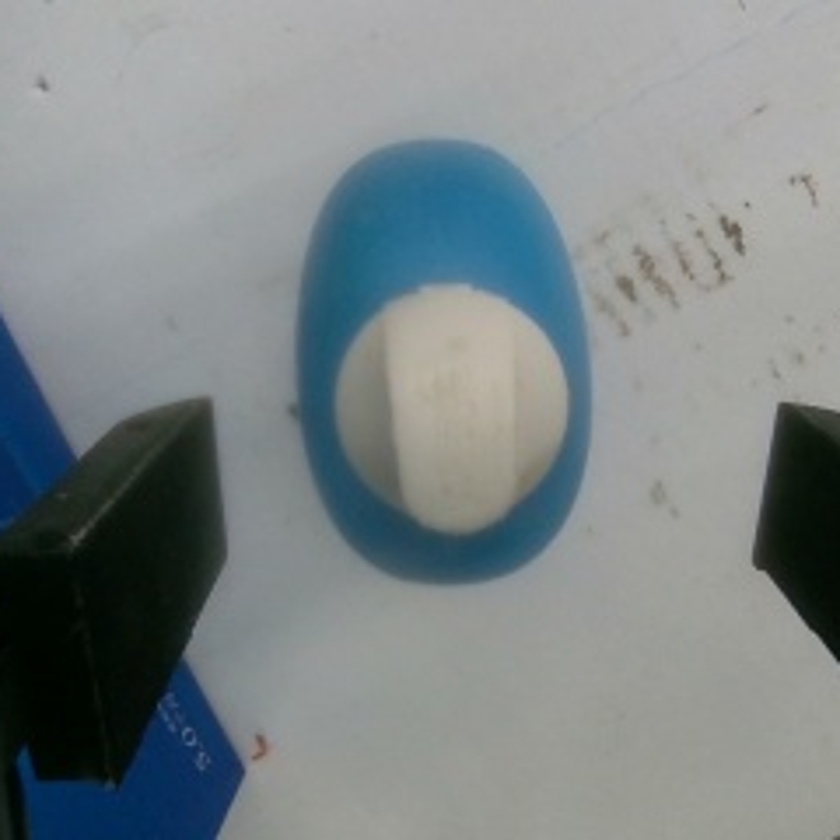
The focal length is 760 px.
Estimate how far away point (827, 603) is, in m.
0.09
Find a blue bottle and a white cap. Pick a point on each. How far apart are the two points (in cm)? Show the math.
Blue bottle: at (446, 358), depth ≈ 9.9 cm
White cap: at (456, 407), depth ≈ 9.7 cm
Difference in the image plane ≈ 0.7 cm
Depth difference = 9.9 - 9.7 = 0.2 cm
Distance = sqrt(difference in the image plane^2 + depth difference^2) = sqrt(0.7^2 + 0.2^2) = 0.7 cm
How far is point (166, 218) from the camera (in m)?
0.29
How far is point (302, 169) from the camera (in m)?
0.29
